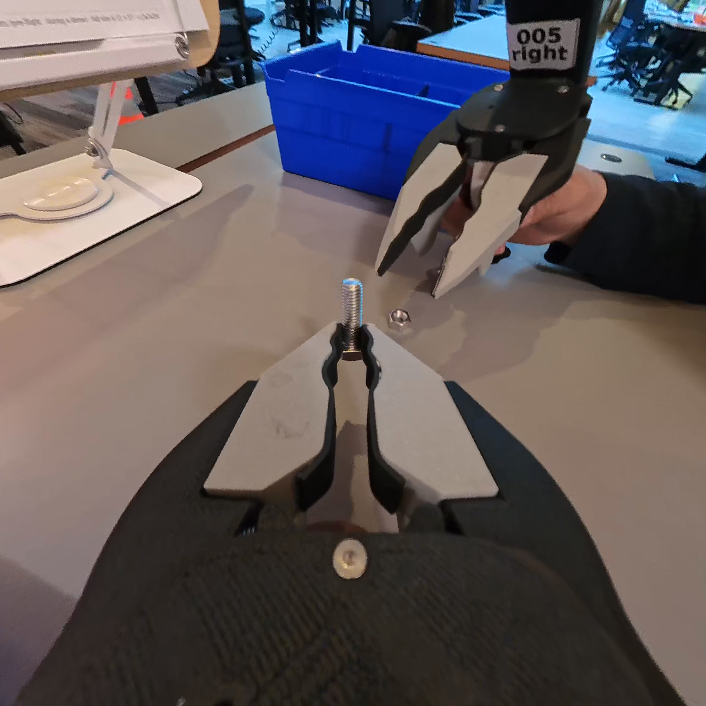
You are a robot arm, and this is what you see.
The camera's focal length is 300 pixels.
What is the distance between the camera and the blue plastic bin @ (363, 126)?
Roughly 31.1 centimetres.
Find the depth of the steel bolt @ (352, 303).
Roughly 13.2 centimetres.
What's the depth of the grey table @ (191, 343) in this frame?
Roughly 21.4 centimetres.
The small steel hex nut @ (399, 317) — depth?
Roughly 24.5 centimetres.
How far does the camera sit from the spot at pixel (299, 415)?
Roughly 8.3 centimetres.
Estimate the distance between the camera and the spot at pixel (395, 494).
Roughly 7.1 centimetres.
